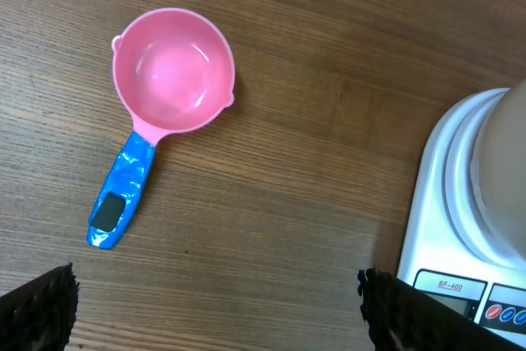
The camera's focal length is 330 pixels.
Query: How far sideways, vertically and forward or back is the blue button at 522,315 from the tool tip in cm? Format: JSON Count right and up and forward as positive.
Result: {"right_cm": 25.0, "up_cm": -15.6, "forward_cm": 12.0}
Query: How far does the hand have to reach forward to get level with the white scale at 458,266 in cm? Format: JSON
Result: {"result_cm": 12.5}
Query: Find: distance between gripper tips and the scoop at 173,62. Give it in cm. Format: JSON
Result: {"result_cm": 17.0}
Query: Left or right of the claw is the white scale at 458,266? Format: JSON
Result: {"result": "right"}
